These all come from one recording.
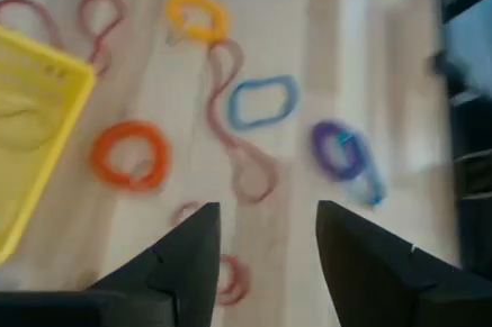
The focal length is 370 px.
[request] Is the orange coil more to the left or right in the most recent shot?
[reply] Left.
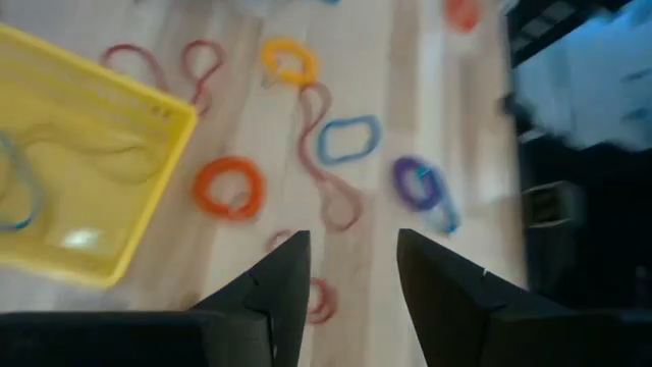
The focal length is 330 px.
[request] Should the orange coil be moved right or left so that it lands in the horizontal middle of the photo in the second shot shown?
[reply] Right.
